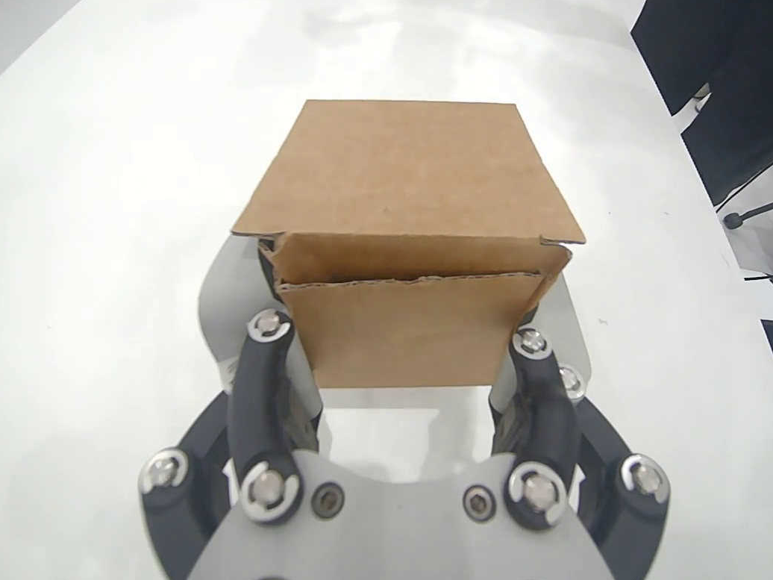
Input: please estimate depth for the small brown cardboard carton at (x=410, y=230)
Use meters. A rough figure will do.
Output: ~0.08 meters
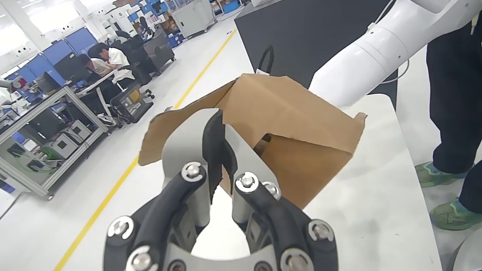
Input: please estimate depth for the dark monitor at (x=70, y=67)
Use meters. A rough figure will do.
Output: ~2.70 meters
